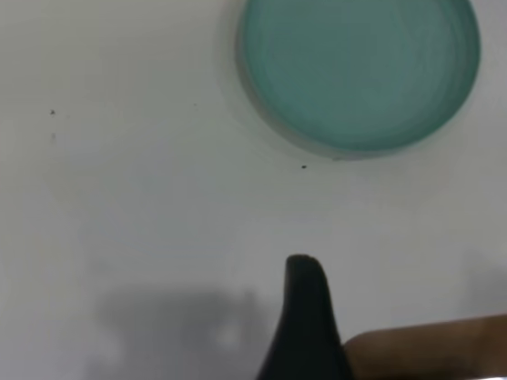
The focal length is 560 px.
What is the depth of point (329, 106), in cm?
47.0
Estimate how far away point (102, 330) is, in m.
0.426
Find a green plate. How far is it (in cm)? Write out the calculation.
Position in the image: (360, 47)
Opposite edges: (238, 48), (480, 48)
Size in pixels = 480 - 238 = 242 px
Actual size ~ 20.7 cm
Depth = focal length * actual size / size in pixels = 560 * 20.7 / 242 = 47.9 cm
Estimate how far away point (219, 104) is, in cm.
47.0
